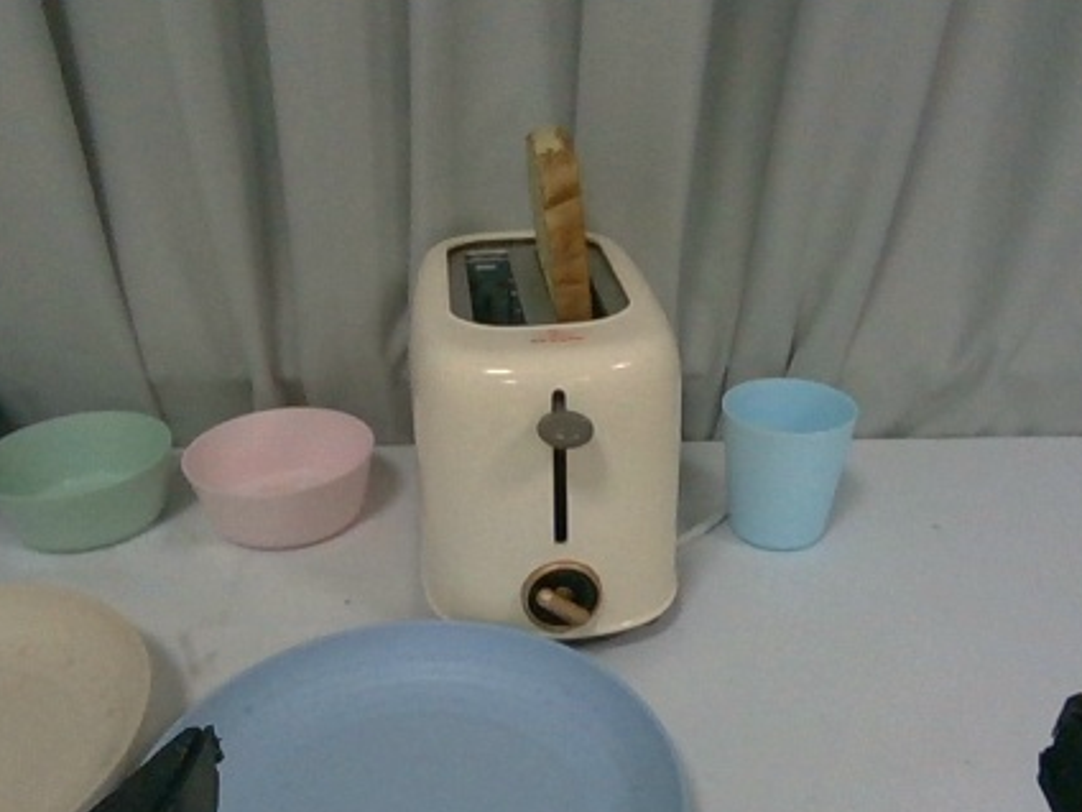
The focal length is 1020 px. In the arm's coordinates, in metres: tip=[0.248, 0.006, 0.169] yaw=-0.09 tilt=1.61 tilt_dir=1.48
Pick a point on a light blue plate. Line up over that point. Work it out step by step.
Light blue plate: at (452, 800)
Spot straight below the gripper: below the picture
Gap right in the picture ≈ -0.039 m
Gap up in the picture ≈ 0.246 m
Picture right, in the arm's axes = (cos(yaw), sin(yaw)) = (cos(-0.09), sin(-0.09)) = (0.996, -0.090)
Picture up, in the arm's axes = (-sin(yaw), cos(yaw)) = (0.090, 0.996)
Move = gap right × picture right + gap up × picture up = -0.039 × (0.996, -0.090) + 0.246 × (0.090, 0.996) = (-0.017, 0.249) m
New position = tip + move = (0.248, 0.006) + (-0.017, 0.249) = (0.231, 0.255) m
Distance to move = √((-0.017)² + 0.249²) = 0.250 m
Already lined up (within 0.02 m)? 0.250 ≥ 0.02, so no
